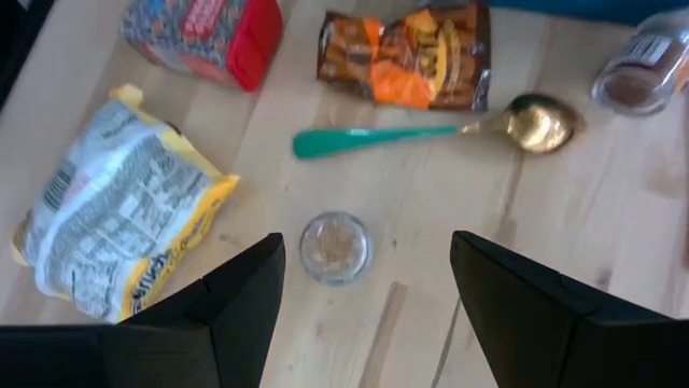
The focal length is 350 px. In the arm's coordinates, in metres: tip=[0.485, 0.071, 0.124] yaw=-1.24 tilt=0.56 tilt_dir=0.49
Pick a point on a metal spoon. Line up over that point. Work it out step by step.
Metal spoon: at (539, 122)
Going straight down, the gripper lands at: (377, 257)
Offset right in the image ≈ 0.107 m
Offset up in the image ≈ 0.087 m
Image right, in the arm's axes = (cos(yaw), sin(yaw)) = (cos(-1.24), sin(-1.24)) = (0.325, -0.946)
Image up, in the arm's axes = (-sin(yaw), cos(yaw)) = (0.946, 0.325)
Move = offset right × image right + offset up × image up = 0.107 × (0.325, -0.946) + 0.087 × (0.946, 0.325) = (0.117, -0.073) m
Target = tip + move = (0.485, 0.071) + (0.117, -0.073) = (0.602, -0.002) m
Distance to move = √(0.117² + (-0.073)²) = 0.138 m
Lined up already (within 0.02 m)? 0.138 ≥ 0.02, so no
